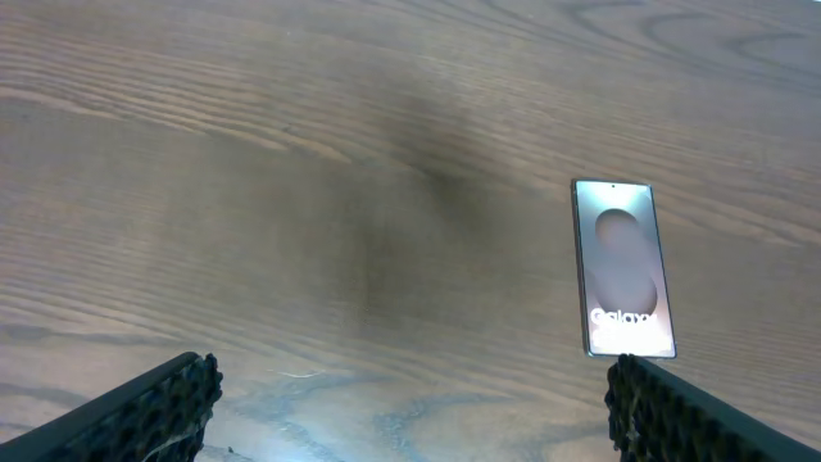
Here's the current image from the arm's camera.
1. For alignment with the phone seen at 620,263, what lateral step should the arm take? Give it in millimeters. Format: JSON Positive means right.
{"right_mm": 189}
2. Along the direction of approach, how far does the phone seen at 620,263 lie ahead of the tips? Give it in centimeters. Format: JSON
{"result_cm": 25.9}
